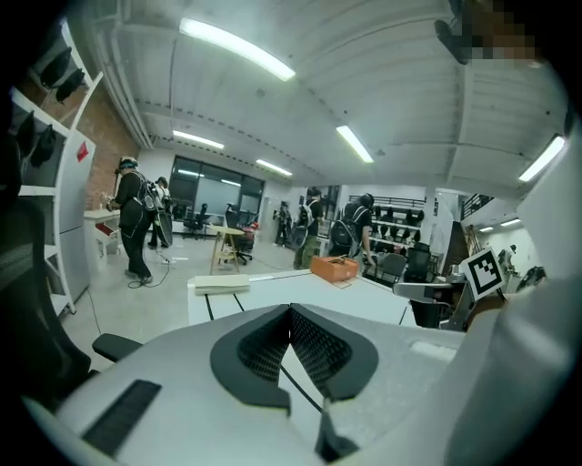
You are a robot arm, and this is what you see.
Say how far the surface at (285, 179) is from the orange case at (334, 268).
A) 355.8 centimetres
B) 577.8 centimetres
B
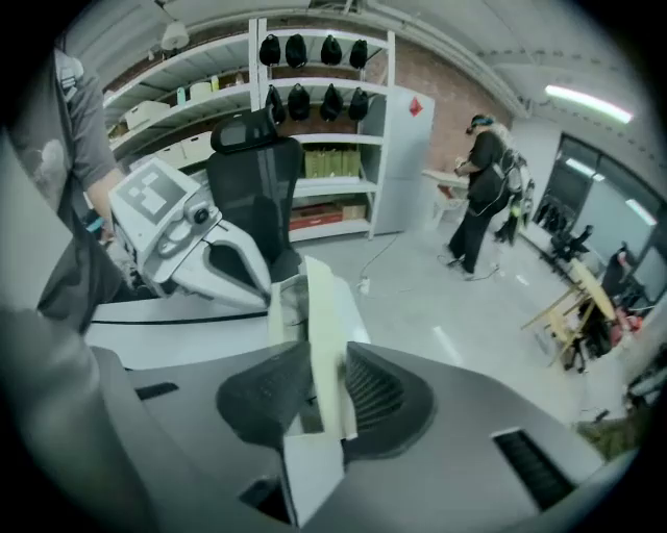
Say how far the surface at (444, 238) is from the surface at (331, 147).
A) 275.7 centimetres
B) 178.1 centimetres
B
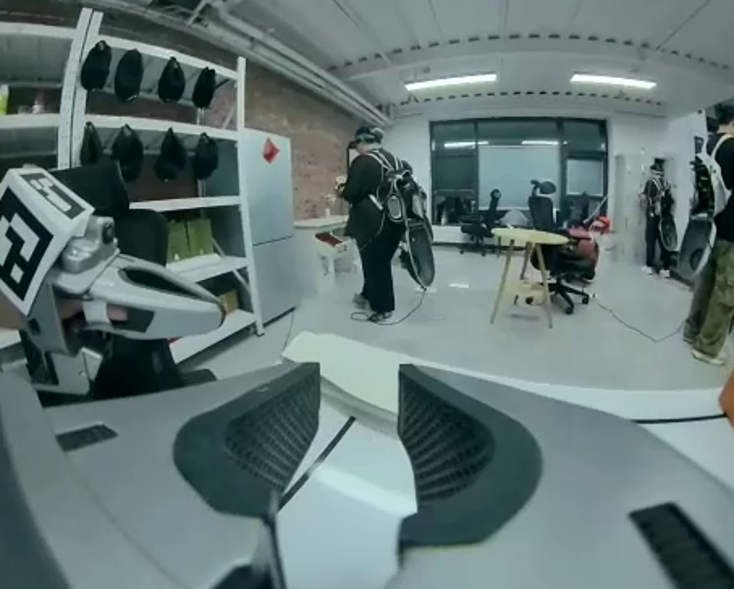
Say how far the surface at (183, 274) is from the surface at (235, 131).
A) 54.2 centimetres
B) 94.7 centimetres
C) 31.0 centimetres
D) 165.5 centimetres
B
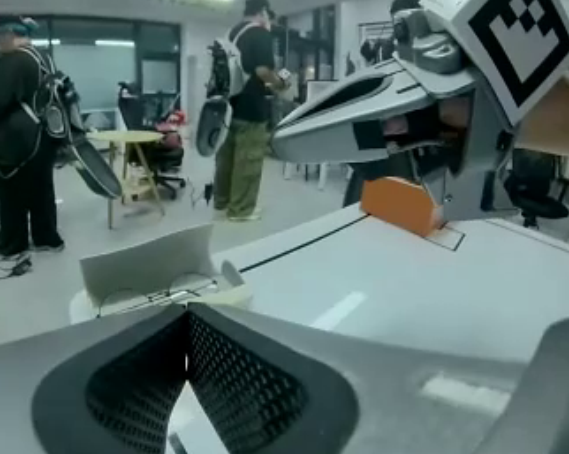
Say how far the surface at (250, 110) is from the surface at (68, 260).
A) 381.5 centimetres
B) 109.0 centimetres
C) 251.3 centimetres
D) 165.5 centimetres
D
